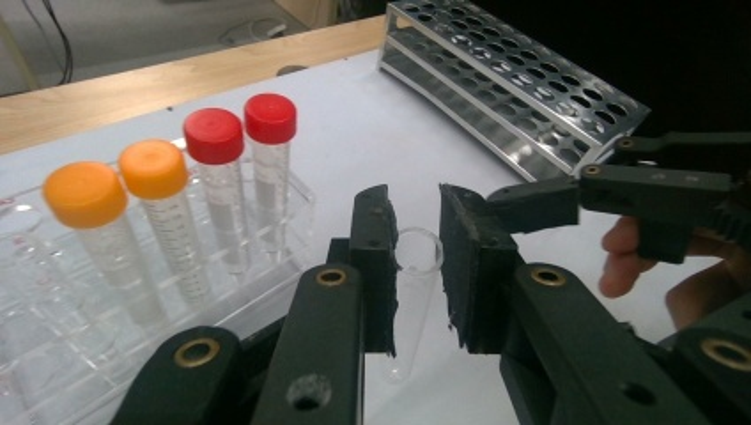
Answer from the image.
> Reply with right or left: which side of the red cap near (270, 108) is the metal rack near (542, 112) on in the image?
Right
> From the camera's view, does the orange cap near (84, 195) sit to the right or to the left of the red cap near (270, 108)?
Left
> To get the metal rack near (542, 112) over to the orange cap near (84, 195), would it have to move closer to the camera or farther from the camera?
Closer
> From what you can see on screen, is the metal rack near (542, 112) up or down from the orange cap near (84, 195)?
Up
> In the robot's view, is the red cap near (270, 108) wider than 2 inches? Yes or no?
No
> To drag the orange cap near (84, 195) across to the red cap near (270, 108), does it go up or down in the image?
Up
